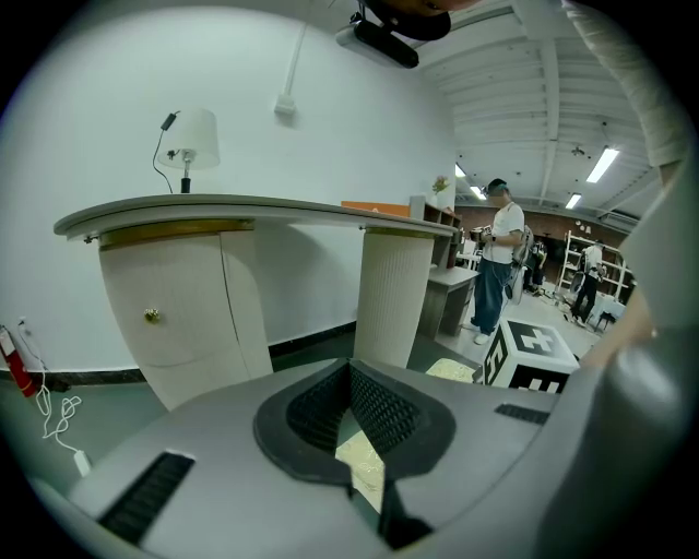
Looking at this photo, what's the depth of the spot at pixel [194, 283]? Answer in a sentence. By my estimate, the spot at pixel [194, 283] is 222 millimetres from the camera.
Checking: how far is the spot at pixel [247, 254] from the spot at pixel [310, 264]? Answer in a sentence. In the real scene, the spot at pixel [247, 254] and the spot at pixel [310, 264] are separated by 532 millimetres, point to point.
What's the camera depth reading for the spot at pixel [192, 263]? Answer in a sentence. The spot at pixel [192, 263] has a depth from the camera of 214 millimetres.
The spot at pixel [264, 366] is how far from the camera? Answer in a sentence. From the viewpoint of this photo, the spot at pixel [264, 366] is 434 millimetres away.
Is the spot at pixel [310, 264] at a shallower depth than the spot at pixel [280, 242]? No
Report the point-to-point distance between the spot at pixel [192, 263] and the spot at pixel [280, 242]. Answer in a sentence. Going straight from the spot at pixel [192, 263] to the spot at pixel [280, 242] covers 553 millimetres.
